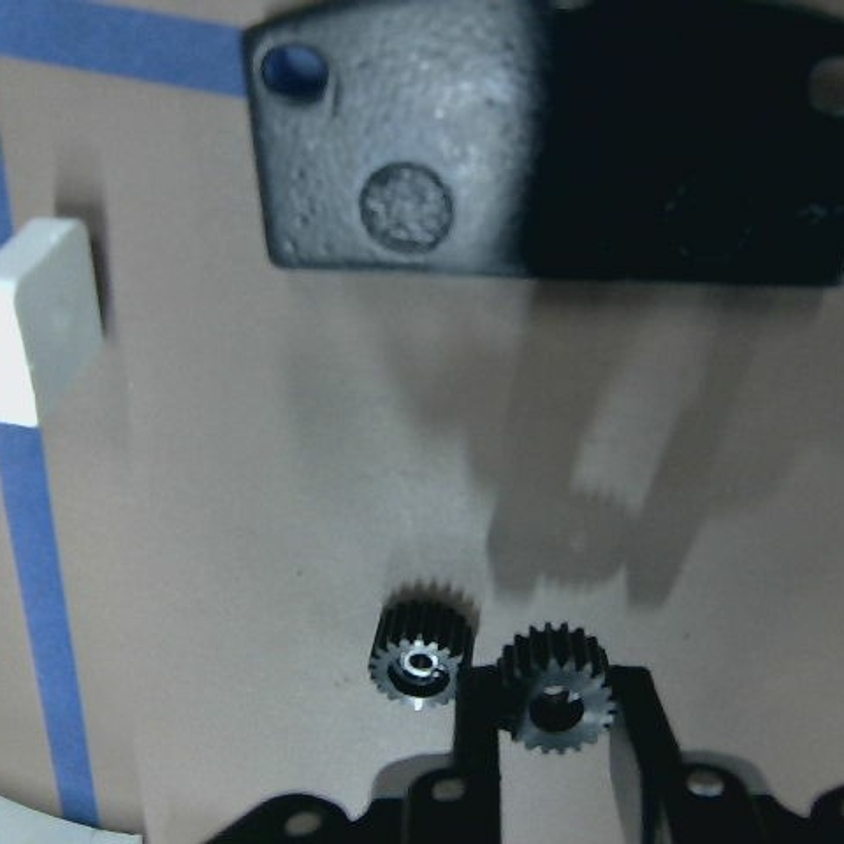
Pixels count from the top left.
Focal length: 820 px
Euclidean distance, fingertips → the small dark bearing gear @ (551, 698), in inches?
0.4

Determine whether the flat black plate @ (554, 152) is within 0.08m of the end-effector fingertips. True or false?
False.

